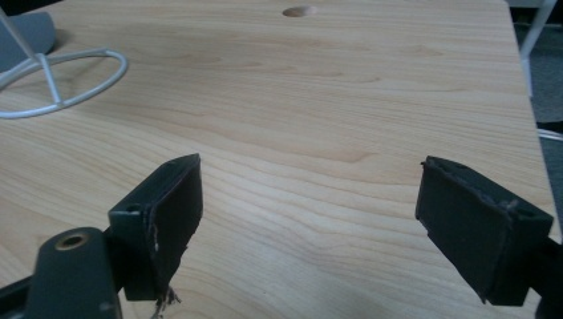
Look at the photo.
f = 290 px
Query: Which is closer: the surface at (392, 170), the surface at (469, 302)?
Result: The nearer one is the surface at (469, 302).
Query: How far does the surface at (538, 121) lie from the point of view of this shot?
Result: The surface at (538, 121) sits about 107.4 cm away.
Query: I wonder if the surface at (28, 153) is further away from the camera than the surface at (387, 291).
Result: yep
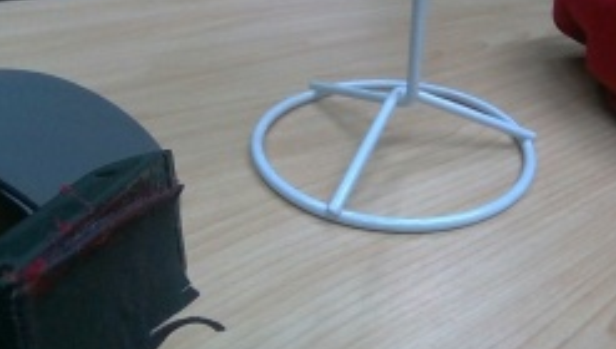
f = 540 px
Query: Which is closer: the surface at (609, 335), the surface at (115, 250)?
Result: The nearer one is the surface at (115, 250).
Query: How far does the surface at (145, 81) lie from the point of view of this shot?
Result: The surface at (145, 81) sits about 33.4 cm away.
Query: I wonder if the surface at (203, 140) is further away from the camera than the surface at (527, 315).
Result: yep
